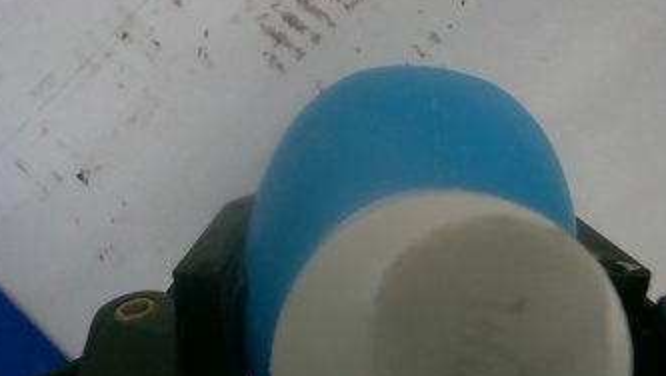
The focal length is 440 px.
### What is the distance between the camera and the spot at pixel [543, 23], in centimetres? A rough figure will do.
22 cm.

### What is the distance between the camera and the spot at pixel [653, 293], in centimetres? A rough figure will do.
22 cm.

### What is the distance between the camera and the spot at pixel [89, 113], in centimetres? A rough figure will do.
23 cm.

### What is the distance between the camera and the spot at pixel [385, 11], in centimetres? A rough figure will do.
22 cm.

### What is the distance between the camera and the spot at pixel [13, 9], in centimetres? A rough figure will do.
23 cm.

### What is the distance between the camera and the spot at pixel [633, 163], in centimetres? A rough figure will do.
22 cm.

